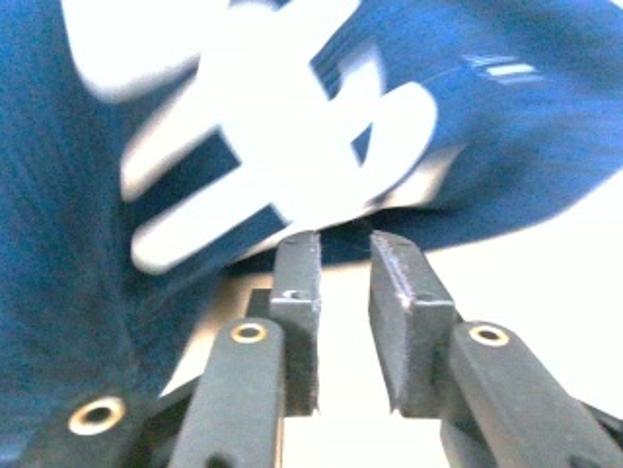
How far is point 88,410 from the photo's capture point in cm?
5.9

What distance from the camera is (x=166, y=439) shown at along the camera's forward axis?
0.062 meters

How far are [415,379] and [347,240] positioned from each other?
0.325 feet

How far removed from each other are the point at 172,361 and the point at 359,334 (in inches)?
2.82

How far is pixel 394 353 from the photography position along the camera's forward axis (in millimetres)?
82

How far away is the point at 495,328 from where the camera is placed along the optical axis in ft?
0.233

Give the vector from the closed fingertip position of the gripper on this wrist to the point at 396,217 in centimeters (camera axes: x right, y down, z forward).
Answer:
(2.8, -1.3, 5.8)

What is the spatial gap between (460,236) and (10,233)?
0.477 ft

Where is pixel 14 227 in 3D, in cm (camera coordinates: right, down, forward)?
(-5.9, -0.1, 8.2)

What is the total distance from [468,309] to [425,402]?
84 millimetres

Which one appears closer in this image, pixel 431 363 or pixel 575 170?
pixel 431 363

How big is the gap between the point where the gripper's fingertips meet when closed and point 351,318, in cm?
5.7

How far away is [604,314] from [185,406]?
0.140 m

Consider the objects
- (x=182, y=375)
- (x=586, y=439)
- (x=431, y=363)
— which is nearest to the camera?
(x=586, y=439)

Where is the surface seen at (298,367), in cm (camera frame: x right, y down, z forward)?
(-0.2, 2.5, 7.8)

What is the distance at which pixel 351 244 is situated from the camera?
0.568ft

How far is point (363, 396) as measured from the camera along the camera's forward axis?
0.147 metres

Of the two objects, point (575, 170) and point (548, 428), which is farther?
point (575, 170)

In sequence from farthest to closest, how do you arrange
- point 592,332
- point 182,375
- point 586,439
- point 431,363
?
point 182,375 → point 592,332 → point 431,363 → point 586,439

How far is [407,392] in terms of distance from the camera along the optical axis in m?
0.078

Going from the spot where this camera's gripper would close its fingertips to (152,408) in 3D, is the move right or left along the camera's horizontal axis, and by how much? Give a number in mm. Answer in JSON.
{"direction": "left", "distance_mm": 30}

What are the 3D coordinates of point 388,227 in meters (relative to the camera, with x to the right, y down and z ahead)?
(0.031, -0.003, 0.171)

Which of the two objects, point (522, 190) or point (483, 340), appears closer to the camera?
point (483, 340)

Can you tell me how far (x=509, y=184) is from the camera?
15.6 cm

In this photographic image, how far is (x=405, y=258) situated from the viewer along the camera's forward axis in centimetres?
8.9

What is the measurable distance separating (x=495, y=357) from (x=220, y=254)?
0.105m

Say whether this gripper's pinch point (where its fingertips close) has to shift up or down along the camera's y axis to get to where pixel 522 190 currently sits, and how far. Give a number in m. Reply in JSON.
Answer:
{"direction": "up", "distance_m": 0.023}
